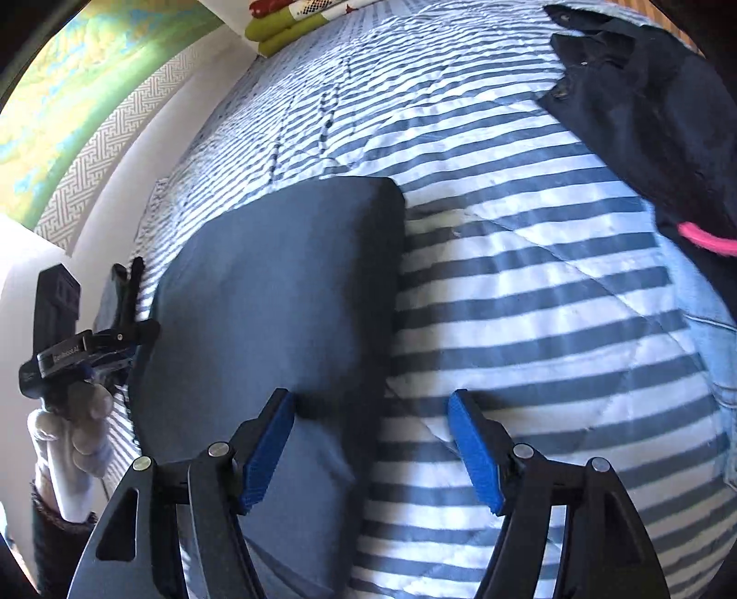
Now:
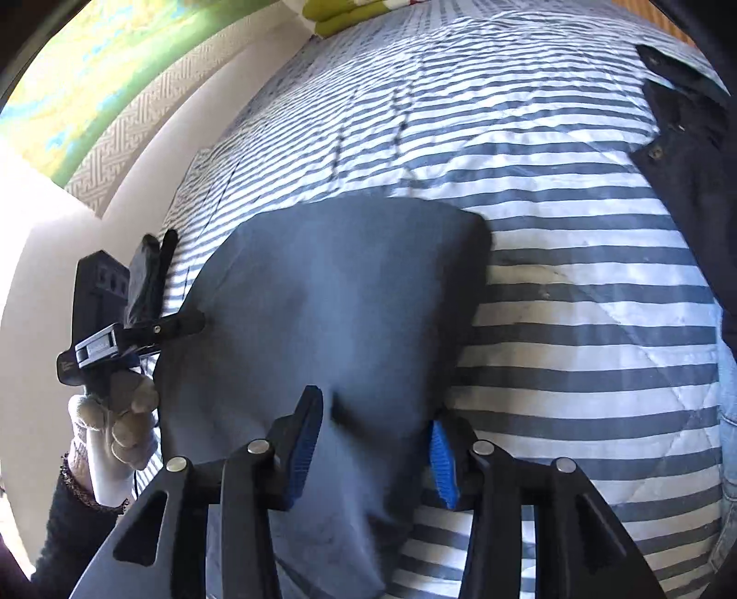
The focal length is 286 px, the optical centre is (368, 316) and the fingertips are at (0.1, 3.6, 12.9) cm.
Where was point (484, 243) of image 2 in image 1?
[398, 204]
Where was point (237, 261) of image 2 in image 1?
[190, 263]
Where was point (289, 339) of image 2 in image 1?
[240, 333]
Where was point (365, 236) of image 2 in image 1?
[295, 221]
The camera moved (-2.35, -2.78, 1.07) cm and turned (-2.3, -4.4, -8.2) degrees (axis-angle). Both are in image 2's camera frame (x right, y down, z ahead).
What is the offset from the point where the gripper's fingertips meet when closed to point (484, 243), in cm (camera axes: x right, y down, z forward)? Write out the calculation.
Same point in image 1: (398, 204)
Lens distortion: too large to triangulate
Estimated depth ~ 12.4 cm
Right of the camera ~ 5.4 cm
Down from the camera ~ -3.4 cm
From the fingertips = (right, down, depth) - fingertips = (5.4, -3.4, 12.4) - (0.1, 3.6, 12.9) = (5.3, -7.0, -0.5) cm
Would closing now pinch that exact spot? no
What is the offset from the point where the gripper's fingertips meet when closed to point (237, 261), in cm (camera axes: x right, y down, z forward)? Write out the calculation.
Same point in image 1: (190, 263)
Lens distortion: too large to triangulate
Estimated depth ~ 19.6 cm
Right of the camera ~ -9.8 cm
Down from the camera ~ -4.1 cm
From the fingertips = (right, down, depth) - fingertips = (-9.8, -4.1, 19.6) - (0.1, 3.6, 12.9) = (-9.9, -7.7, 6.7) cm
Would closing now pinch that exact spot? no
